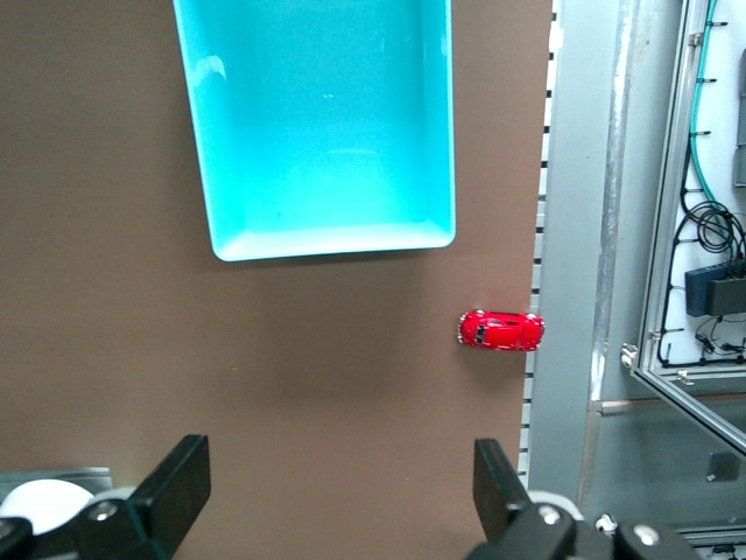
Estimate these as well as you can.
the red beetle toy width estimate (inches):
1.8
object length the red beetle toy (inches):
4.2
